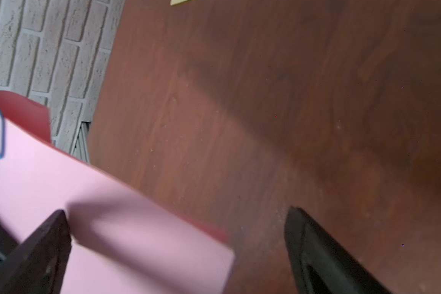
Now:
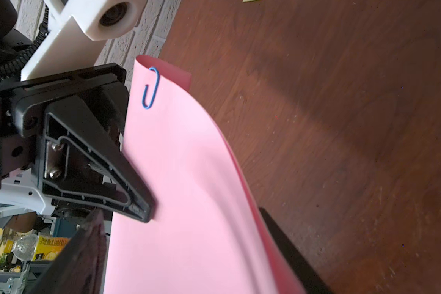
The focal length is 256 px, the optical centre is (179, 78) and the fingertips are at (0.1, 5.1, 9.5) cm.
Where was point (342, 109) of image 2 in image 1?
[252, 99]
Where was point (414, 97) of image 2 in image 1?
[303, 79]
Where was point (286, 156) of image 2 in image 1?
[212, 152]
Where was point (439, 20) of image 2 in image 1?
[315, 4]
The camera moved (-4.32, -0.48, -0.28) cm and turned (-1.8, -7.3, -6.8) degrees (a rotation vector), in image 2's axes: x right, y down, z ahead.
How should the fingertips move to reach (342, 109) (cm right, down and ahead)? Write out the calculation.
In image 1: (252, 99)
Lens distortion: small
Without the rotation = (252, 99) rotated by (1.8, 7.3, 6.8) degrees = (286, 103)
Disparity in x = 286 - 342 = -56 px
Pixels from centre = 286 - 179 = 107 px
Depth = (focal length * move right - pixels from centre * move ahead) / disparity = (256 * (-4.32) - 107 * (-0.28)) / (-56) = (-1105.92 - (-29.96)) / (-56) = -1075.96 / (-56) = 19.2 cm
Right of the camera ≈ 12.3 cm
Down from the camera ≈ 2.2 cm
From the fingertips = (right, down, depth) - fingertips = (12.3, 2.2, 19.2) - (0.1, 5.1, 9.5) = (12.2, -2.9, 9.7) cm
Between the fingers? no
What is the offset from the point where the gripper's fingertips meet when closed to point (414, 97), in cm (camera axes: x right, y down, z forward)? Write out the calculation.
In image 1: (303, 79)
Lens distortion: small
Without the rotation = (303, 79) rotated by (1.8, 7.3, 6.8) degrees = (345, 89)
Disparity in x = 345 - 414 = -69 px
Pixels from centre = 345 - 179 = 166 px
Depth = (focal length * move right - pixels from centre * move ahead) / disparity = (256 * (-4.32) - 166 * (-0.28)) / (-69) = (-1105.92 - (-46.48)) / (-69) = -1059.44 / (-69) = 15.4 cm
Right of the camera = (x - centre x) * depth / focal length = (414 - 179) * 15.4 / 256 = 14.1 cm
Down from the camera = (y - centre y) * depth / focal length = (97 - 78) * 15.4 / 256 = 1.1 cm
From the fingertips = (right, down, depth) - fingertips = (14.1, 1.1, 15.4) - (0.1, 5.1, 9.5) = (14.0, -4.0, 5.9) cm
Between the fingers? no
